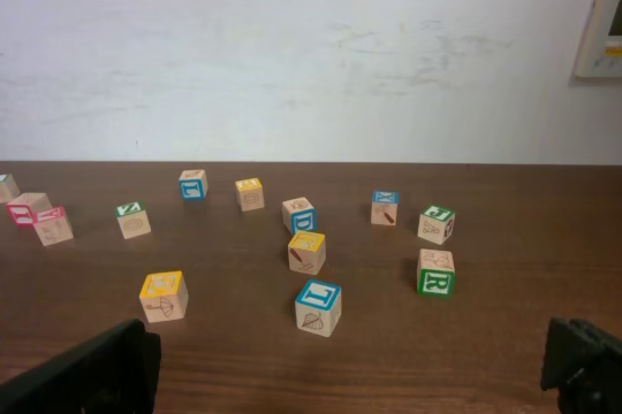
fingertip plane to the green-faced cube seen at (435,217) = 31 centimetres.
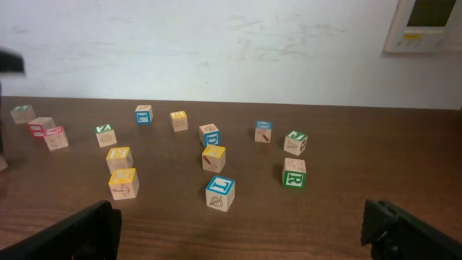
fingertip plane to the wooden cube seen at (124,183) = 18 centimetres.
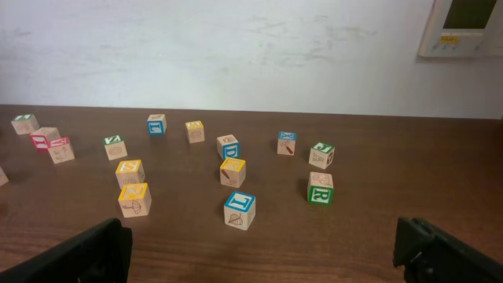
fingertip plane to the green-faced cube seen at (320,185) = 21 centimetres.
